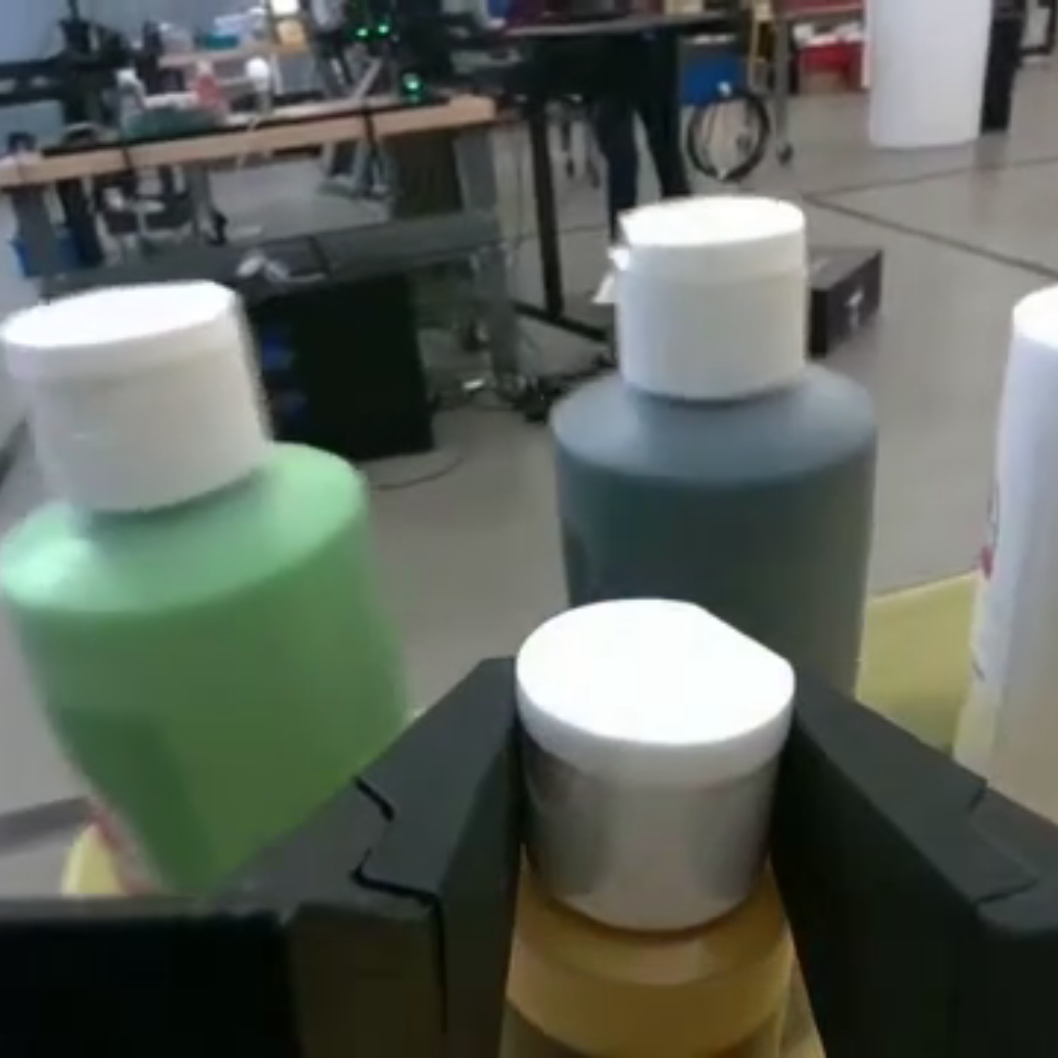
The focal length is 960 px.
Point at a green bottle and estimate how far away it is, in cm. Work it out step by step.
Pixel: (186, 592)
Opposite edges: (19, 639), (362, 500)
Size in the image = sqrt((362 - 19)**2 + (639 - 500)**2) = 370 px
Physical size ~ 4.7 cm
Distance = focal length * physical size / size in the image = 960 * 4.7 / 370 = 12.2 cm
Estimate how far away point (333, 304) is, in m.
2.31
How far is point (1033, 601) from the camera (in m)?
0.17
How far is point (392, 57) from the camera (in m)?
2.60
